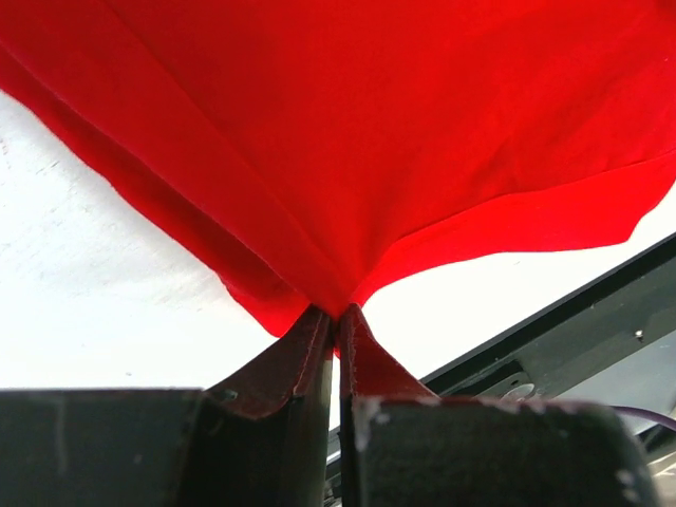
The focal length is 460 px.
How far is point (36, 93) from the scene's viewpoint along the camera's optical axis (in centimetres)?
10.1

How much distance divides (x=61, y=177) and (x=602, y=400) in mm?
517

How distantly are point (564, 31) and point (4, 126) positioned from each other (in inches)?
5.78

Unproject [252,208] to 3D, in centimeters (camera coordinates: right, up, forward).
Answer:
(-2.4, 1.3, 12.9)

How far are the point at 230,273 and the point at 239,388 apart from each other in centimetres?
7.3

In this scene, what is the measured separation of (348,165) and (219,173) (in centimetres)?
3.6

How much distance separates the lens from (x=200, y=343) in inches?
7.39

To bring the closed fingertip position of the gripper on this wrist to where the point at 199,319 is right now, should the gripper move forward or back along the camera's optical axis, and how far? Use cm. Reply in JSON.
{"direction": "forward", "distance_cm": 2.8}

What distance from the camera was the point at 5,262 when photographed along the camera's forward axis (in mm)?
133

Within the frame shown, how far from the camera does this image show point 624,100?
5.86 inches

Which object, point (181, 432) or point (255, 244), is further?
point (255, 244)

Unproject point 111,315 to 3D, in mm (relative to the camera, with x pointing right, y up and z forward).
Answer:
(-79, -22, 161)

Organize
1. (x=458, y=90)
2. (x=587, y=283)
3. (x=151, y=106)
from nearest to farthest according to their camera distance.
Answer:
(x=151, y=106)
(x=458, y=90)
(x=587, y=283)

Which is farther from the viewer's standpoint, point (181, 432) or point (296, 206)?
point (296, 206)

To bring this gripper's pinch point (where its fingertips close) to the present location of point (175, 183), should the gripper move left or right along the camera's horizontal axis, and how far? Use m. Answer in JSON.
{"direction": "left", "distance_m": 0.042}

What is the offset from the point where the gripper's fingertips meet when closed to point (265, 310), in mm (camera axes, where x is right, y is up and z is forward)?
(-26, -1, 14)

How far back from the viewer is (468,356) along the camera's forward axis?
284 mm

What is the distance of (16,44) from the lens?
0.09 meters

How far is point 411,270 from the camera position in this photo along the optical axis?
0.18 meters

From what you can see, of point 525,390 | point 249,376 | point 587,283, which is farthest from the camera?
point 525,390

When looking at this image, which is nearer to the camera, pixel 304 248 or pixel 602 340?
pixel 304 248

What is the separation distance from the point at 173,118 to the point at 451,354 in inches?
8.50

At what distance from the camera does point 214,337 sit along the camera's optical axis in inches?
7.42

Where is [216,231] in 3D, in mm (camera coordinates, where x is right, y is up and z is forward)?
(-36, 6, 136)

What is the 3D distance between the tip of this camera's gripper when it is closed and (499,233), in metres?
0.08

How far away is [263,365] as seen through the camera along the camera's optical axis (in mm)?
90

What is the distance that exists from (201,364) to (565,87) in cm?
17.5
